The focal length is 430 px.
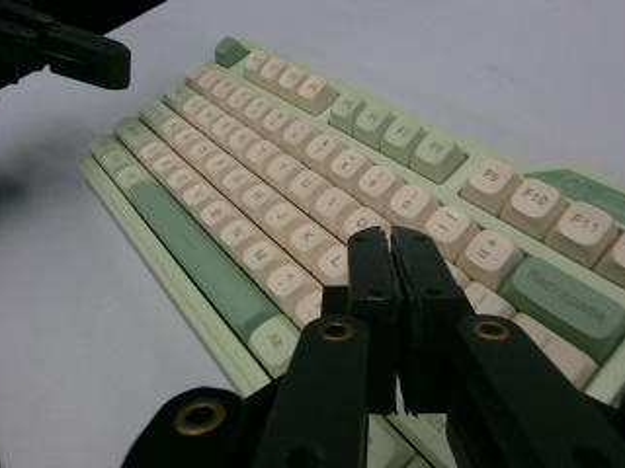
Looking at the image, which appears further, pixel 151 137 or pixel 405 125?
pixel 151 137

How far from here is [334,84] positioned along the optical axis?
23.8cm

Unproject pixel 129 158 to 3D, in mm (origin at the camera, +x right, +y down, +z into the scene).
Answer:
(-105, -44, 256)

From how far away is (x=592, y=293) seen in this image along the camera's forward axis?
0.123 metres

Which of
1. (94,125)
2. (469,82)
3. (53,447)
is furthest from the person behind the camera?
(94,125)

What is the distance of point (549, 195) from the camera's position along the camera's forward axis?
0.145 m

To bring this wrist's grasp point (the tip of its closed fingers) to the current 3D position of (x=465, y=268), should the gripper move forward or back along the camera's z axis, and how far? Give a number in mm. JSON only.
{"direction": "forward", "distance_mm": 37}

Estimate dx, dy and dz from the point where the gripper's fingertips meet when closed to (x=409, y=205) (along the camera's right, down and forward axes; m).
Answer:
(0.020, -0.018, 0.055)

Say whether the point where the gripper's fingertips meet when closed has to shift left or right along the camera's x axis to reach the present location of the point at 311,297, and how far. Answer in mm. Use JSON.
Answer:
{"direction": "left", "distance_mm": 19}

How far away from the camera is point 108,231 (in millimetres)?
263

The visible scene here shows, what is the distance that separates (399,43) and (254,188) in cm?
17.9

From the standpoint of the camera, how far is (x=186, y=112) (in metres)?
0.265

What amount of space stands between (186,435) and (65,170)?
12.63 inches

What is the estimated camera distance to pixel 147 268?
235 mm

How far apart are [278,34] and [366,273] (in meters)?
0.339

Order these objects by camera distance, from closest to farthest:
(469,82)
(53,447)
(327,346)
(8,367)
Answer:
(327,346), (53,447), (8,367), (469,82)

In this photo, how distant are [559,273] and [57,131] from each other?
37.6cm

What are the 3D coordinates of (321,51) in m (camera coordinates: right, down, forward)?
(0.007, -0.141, 0.326)

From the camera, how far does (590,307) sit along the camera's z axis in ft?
0.400

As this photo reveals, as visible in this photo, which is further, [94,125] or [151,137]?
[94,125]

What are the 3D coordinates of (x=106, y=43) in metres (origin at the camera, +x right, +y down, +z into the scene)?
(-0.115, -0.107, 0.247)

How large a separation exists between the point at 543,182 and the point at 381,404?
11.6 centimetres

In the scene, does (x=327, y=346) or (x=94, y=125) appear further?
(x=94, y=125)

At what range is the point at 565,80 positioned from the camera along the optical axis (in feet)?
0.766

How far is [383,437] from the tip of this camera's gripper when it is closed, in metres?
0.056

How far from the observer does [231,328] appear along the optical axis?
170 millimetres
